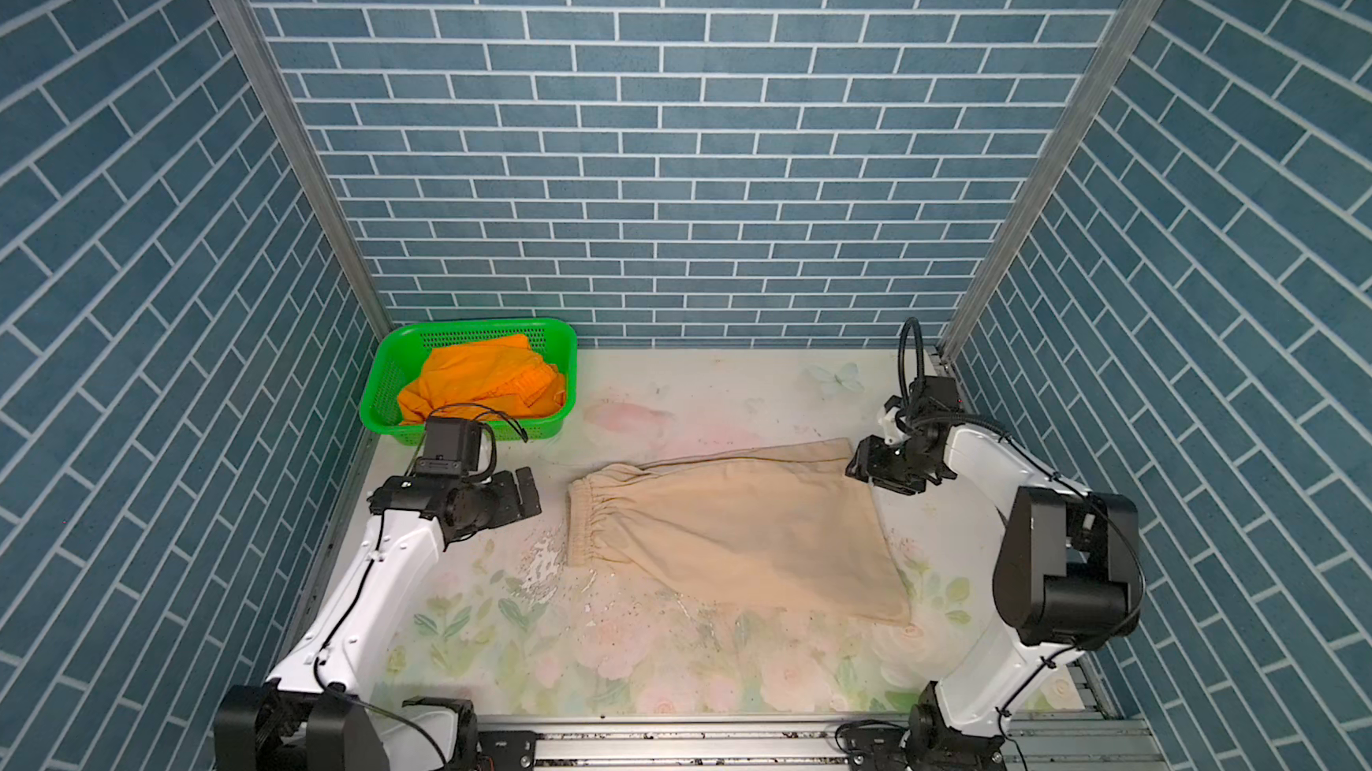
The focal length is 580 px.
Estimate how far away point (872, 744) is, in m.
0.763
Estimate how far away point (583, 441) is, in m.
1.103
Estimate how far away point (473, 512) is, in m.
0.683
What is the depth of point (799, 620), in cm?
87.8
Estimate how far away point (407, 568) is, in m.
0.519
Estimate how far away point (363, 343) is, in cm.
117.1
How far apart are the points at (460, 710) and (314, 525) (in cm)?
50.4
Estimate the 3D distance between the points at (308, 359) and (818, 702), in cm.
95.7
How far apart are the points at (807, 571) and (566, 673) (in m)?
0.393
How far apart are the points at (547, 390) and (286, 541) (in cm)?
50.1
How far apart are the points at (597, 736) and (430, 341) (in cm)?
79.2
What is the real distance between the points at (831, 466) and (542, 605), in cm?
55.3
